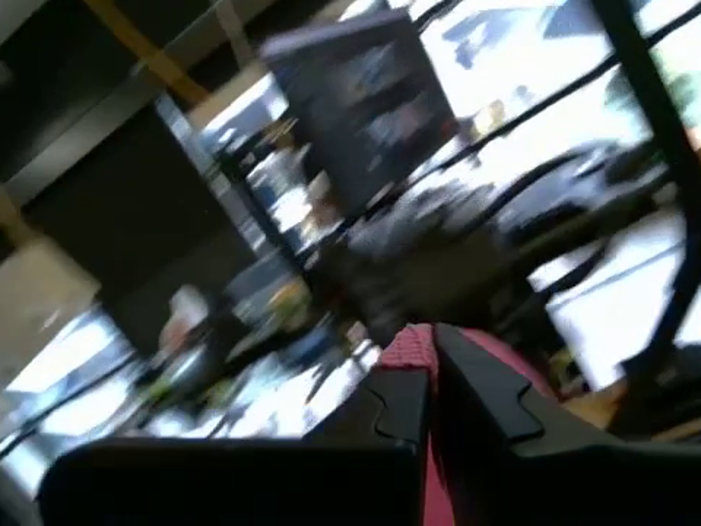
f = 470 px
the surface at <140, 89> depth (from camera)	3.2 metres.
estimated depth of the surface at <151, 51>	3.2 metres.
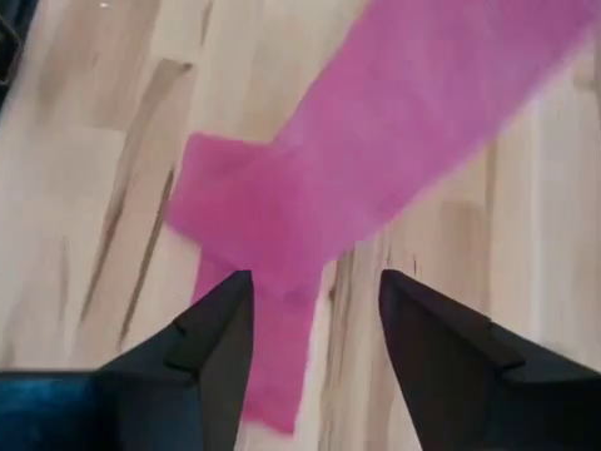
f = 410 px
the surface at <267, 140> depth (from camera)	0.3 metres.
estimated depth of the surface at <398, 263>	0.3 metres.
